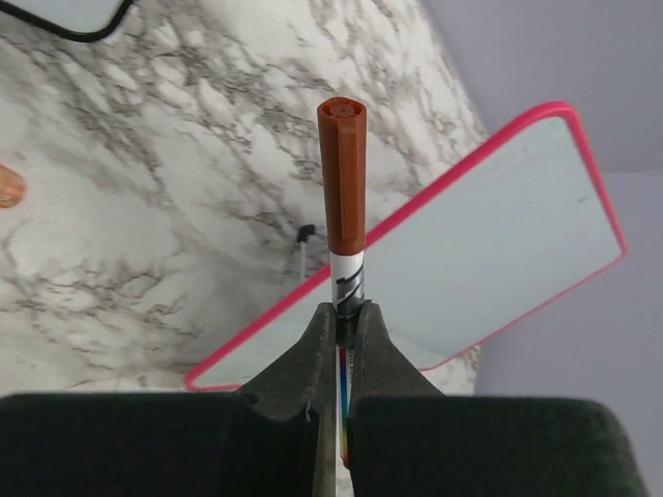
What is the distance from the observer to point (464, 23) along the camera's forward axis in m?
0.653

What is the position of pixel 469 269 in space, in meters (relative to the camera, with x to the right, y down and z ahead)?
(0.105, 0.016, 0.331)

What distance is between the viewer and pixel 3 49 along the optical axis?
0.258 metres

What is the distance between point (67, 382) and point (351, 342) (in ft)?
0.839

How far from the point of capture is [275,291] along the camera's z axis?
0.423m

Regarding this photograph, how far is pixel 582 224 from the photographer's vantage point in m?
0.340

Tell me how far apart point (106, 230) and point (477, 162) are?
9.27 inches

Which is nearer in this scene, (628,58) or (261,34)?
(261,34)

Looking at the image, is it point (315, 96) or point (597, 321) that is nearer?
point (315, 96)

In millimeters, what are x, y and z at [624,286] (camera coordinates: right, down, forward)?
(553, 71, 795)

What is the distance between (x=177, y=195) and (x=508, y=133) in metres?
0.241

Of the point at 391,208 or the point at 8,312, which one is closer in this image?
the point at 8,312

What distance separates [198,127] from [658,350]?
32.13 inches

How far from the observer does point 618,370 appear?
2.465 ft

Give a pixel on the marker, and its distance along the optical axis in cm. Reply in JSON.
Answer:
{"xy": [343, 176], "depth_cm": 11.5}

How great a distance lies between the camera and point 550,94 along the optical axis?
736 mm

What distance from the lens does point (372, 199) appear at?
0.547m

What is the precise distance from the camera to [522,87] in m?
0.737
